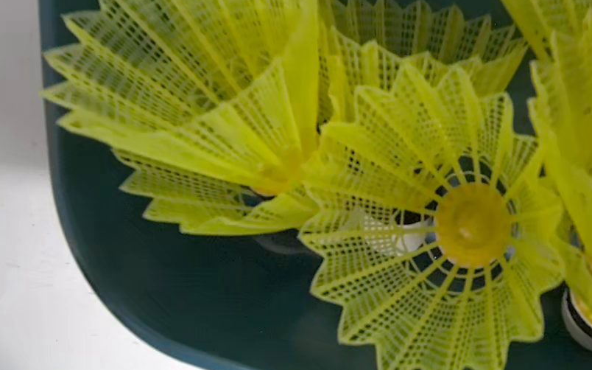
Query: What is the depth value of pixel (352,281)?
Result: Approx. 5.4 inches.
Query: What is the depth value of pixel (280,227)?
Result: Approx. 5.6 inches.
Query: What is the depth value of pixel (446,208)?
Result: Approx. 5.2 inches.
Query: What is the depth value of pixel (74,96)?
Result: Approx. 5.4 inches.
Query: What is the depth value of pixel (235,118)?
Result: Approx. 4.8 inches.
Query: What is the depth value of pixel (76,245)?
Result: Approx. 6.5 inches.
